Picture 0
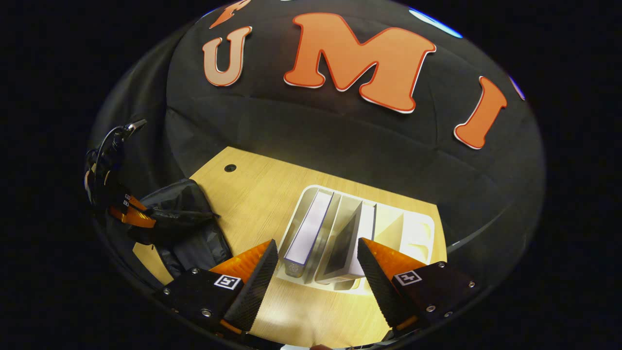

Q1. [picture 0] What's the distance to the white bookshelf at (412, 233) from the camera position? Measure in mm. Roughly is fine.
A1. 295 mm

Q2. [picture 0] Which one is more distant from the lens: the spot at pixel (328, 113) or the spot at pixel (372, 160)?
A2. the spot at pixel (372, 160)

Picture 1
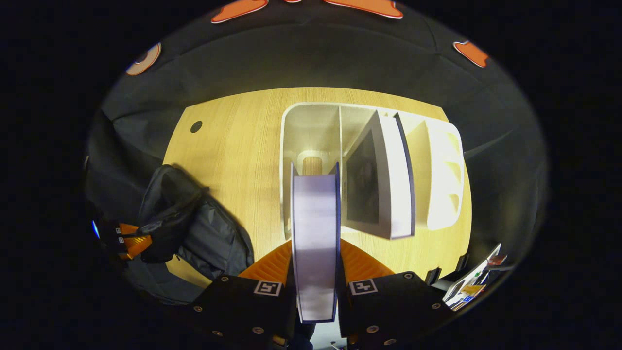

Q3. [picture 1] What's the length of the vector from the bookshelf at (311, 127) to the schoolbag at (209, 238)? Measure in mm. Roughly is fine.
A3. 404 mm

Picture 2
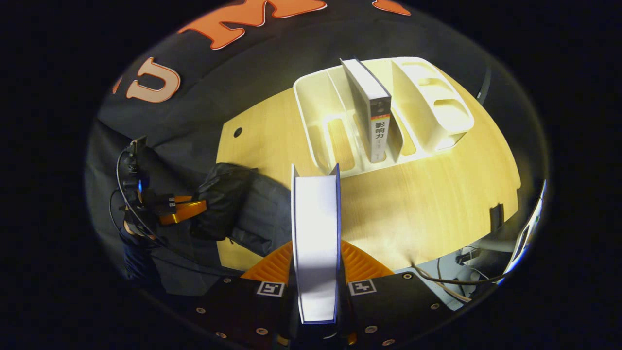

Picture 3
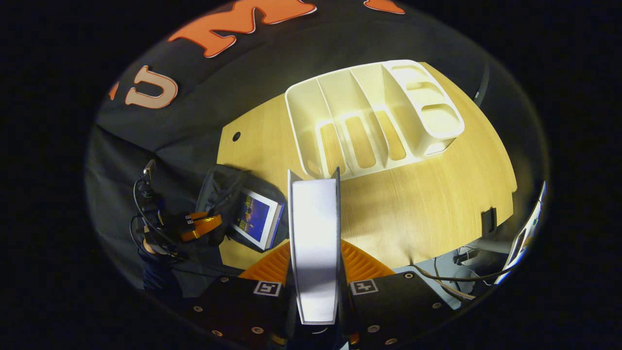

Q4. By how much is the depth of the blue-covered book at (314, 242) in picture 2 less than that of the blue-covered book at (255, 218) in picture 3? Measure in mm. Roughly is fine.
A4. 310 mm

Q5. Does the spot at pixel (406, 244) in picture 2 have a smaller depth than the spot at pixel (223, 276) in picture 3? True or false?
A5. false

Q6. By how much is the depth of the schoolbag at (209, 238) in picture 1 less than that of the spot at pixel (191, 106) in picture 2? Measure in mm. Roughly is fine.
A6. 151 mm

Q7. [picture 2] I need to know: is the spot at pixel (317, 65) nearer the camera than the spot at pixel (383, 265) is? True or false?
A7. false

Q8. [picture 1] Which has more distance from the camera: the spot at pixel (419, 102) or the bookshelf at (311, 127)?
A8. the spot at pixel (419, 102)

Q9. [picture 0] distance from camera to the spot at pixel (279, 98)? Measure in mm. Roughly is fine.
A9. 432 mm

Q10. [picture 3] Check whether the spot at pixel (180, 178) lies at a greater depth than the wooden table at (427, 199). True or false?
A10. true

